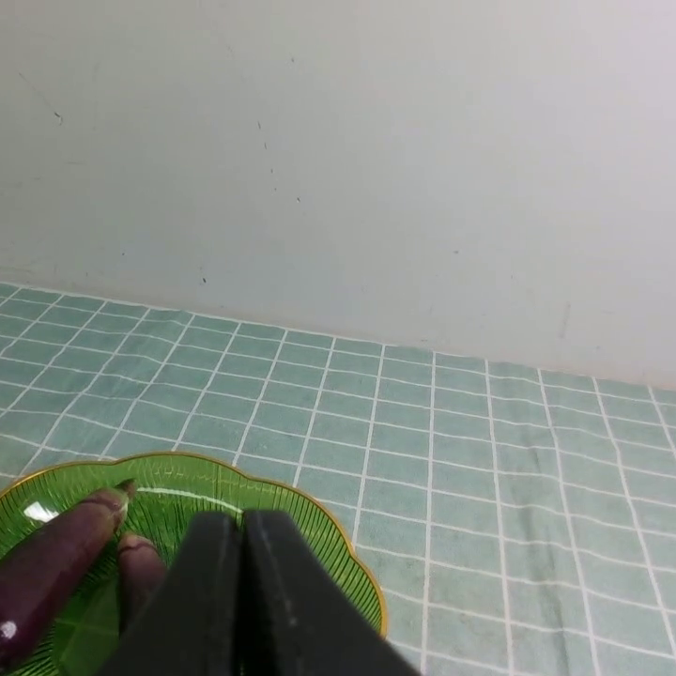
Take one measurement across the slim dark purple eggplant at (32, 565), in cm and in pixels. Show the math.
Actual size ~ 4.1 cm
Edge pixels: (10, 550), (72, 592)
Apparent size = sqrt((72 - 10)**2 + (592 - 550)**2) = 75 px
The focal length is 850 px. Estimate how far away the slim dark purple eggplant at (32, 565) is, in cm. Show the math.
Distance from the camera = focal length * actual size / apparent size = 850 * 4.1 / 75 = 46.5 cm
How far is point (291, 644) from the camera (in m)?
0.08
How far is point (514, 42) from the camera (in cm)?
67.6
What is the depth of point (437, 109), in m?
0.72
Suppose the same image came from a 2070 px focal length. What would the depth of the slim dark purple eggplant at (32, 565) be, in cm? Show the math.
Distance from the camera = focal length * actual size / apparent size = 2070 * 4.1 / 75 = 113.2 cm
